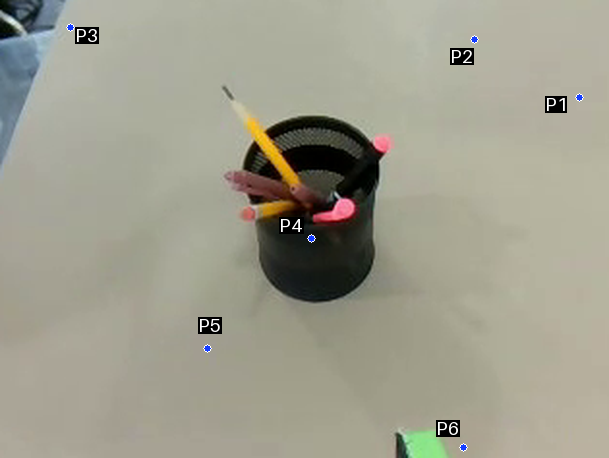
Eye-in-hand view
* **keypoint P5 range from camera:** 47.1 cm
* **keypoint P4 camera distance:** 42.0 cm
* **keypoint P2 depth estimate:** 61.2 cm
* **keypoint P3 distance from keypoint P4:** 39.1 cm
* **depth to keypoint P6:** 42.7 cm
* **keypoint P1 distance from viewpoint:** 57.2 cm
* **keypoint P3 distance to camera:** 65.5 cm
